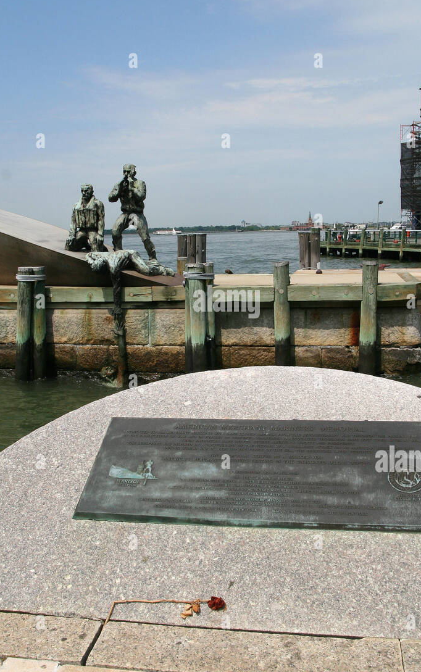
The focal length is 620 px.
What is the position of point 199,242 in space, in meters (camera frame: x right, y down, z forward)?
(-0.27, -2.35, 15.65)

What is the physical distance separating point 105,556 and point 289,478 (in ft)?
3.61

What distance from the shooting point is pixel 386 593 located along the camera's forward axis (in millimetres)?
2972

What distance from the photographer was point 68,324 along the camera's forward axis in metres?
9.60

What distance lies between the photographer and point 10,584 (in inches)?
128

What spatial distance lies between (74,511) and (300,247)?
15.9 meters

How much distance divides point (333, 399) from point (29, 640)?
2.37 metres

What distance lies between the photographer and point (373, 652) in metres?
2.68

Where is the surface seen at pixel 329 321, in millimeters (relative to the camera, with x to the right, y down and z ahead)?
(1709, -203, 8848)

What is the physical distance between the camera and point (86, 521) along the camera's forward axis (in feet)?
11.6

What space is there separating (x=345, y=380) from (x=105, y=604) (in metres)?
2.30

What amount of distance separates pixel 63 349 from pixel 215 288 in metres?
2.61

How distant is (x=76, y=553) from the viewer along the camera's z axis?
11.0ft

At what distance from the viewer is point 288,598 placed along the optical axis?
301 centimetres

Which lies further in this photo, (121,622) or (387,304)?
(387,304)

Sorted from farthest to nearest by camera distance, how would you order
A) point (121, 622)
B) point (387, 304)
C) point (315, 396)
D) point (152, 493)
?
1. point (387, 304)
2. point (315, 396)
3. point (152, 493)
4. point (121, 622)

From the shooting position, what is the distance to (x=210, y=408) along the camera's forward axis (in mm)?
4287

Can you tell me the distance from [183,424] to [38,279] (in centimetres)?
588

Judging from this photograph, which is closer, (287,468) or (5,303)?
(287,468)

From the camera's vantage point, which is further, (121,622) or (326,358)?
(326,358)

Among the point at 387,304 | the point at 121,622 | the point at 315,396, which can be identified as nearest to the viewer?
the point at 121,622

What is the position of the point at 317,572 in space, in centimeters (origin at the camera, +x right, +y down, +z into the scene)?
(54, 118, 311)

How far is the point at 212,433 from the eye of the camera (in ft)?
13.1
